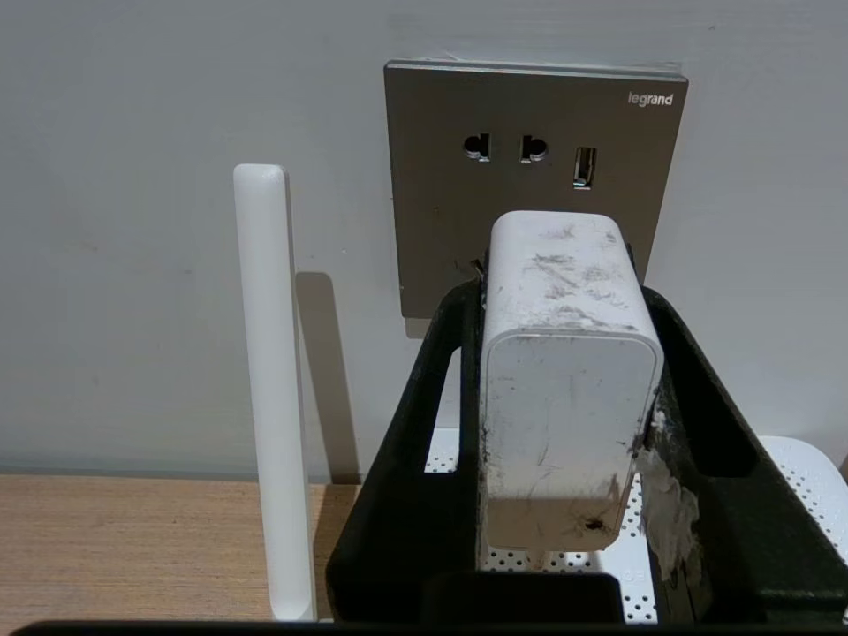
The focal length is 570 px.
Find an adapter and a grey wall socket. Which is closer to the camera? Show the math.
Adapter: at (569, 388), depth ≈ 9.9 cm
Grey wall socket: at (503, 116), depth ≈ 16.4 cm
Depths: 9.9 < 16.4
Closer to the camera: adapter
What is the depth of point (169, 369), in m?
0.231
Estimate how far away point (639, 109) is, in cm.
16.4
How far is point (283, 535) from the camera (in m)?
0.184
